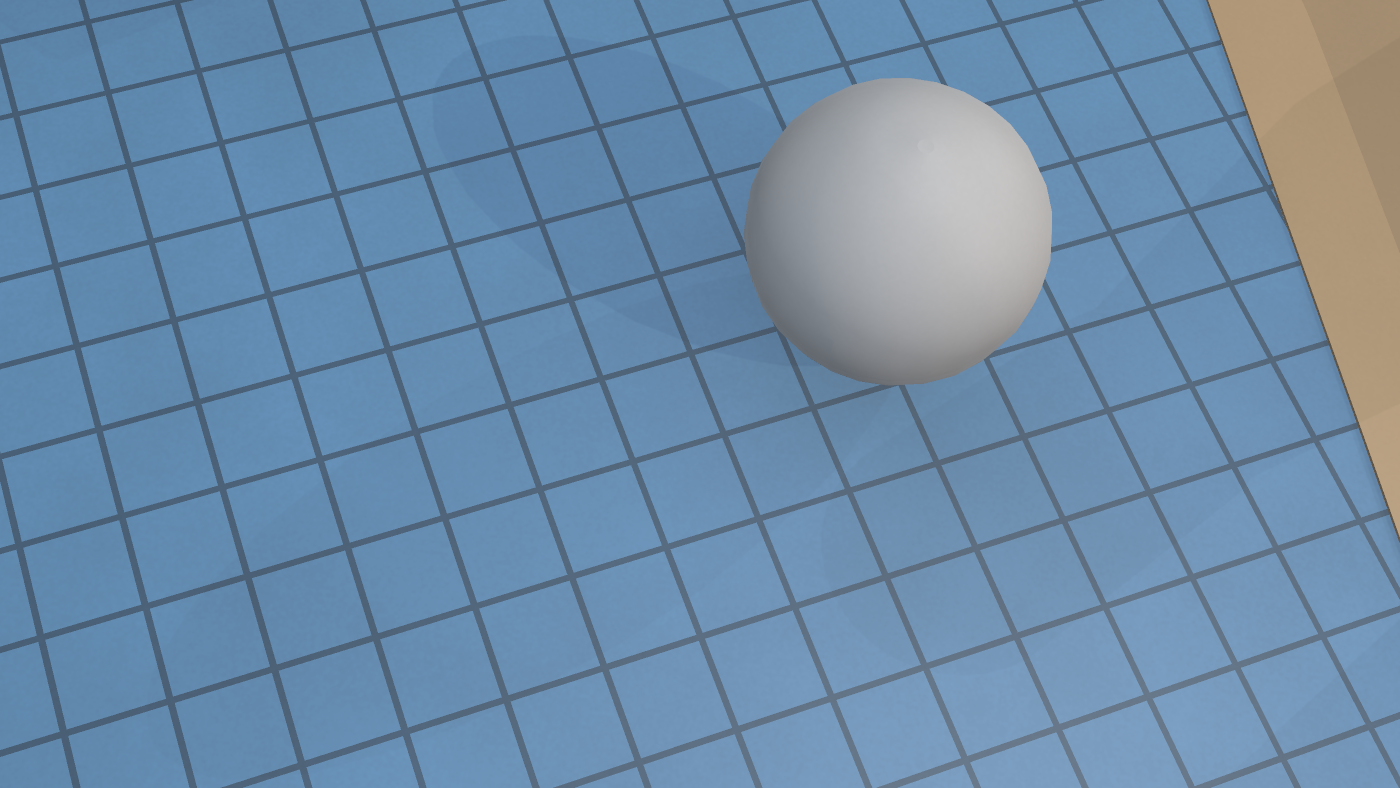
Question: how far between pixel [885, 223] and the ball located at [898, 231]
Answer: About 0.002 m

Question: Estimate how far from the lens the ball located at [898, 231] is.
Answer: About 0.271 m

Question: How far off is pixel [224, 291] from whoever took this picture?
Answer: About 0.305 m

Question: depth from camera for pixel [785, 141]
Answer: About 0.285 m

